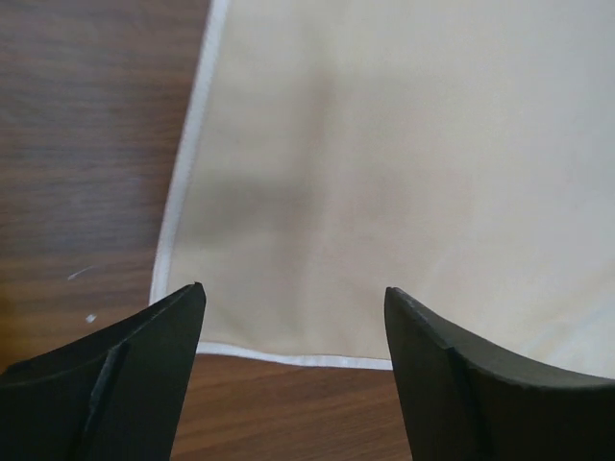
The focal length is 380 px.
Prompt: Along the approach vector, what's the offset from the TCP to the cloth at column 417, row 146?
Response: 0.103 meters

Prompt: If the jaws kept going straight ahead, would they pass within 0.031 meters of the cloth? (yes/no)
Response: no

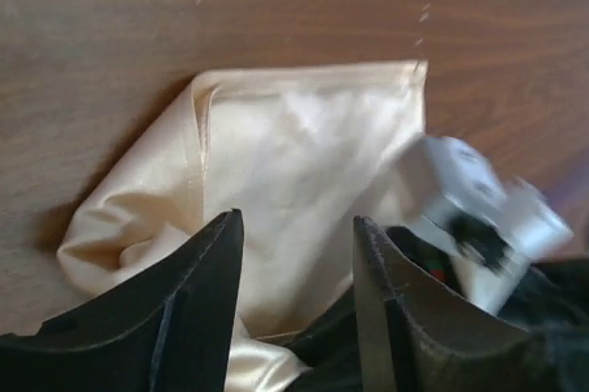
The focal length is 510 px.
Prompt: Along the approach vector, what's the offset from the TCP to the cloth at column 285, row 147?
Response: 0.107 meters

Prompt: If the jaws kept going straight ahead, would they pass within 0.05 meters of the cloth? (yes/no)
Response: no

